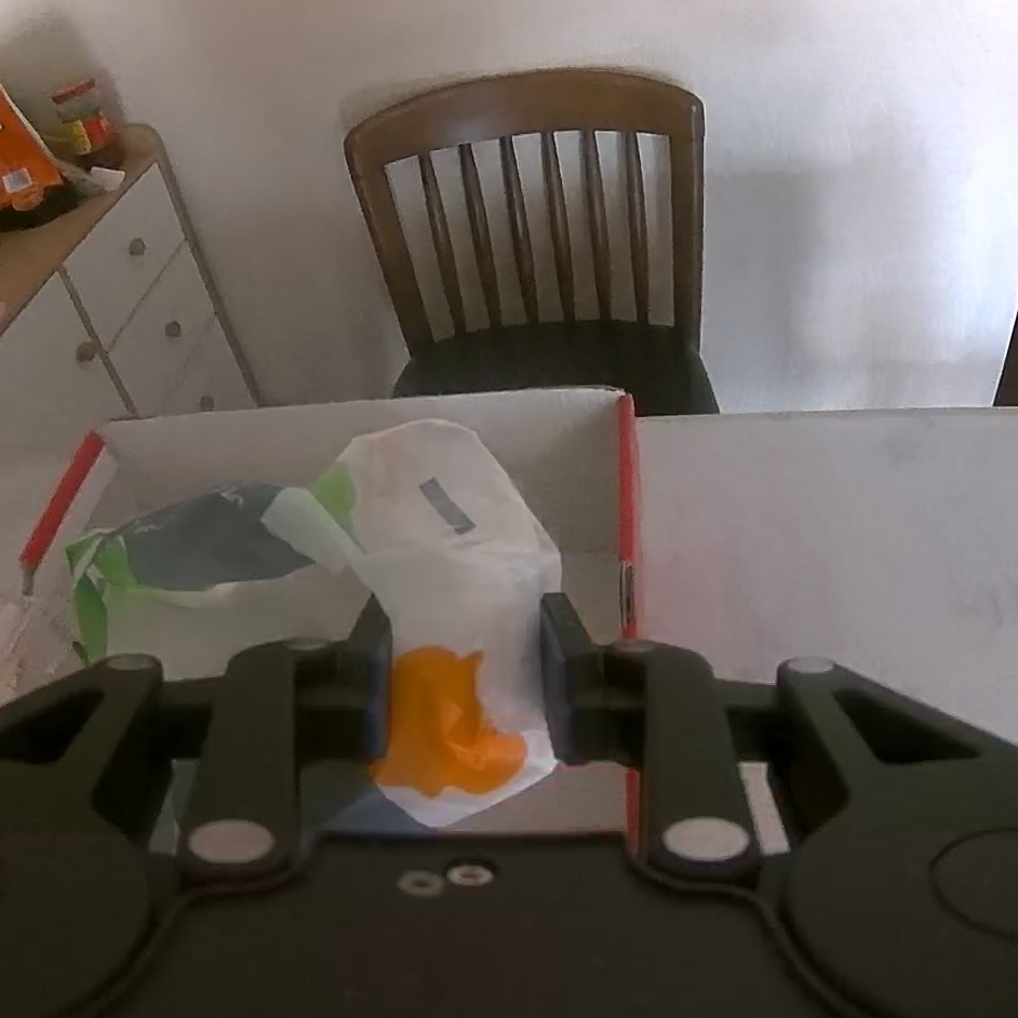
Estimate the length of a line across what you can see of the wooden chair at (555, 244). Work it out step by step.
True size ≈ 43.3 cm
Endpoints: (377, 253), (704, 237)
Size in pixels = √((704 − 377)² + (253 − 237)²) = 327 px
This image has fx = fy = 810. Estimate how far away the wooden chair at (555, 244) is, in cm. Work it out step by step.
Distance from the camera = focal length × true size ÷ size in pixels = 810 × 43.3 ÷ 327 = 107.3 cm
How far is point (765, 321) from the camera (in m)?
1.17
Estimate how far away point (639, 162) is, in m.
0.98
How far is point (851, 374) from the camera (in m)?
1.22
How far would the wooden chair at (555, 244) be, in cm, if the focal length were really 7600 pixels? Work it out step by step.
Distance from the camera = focal length × true size ÷ size in pixels = 7600 × 43.3 ÷ 327 = 1006.4 cm
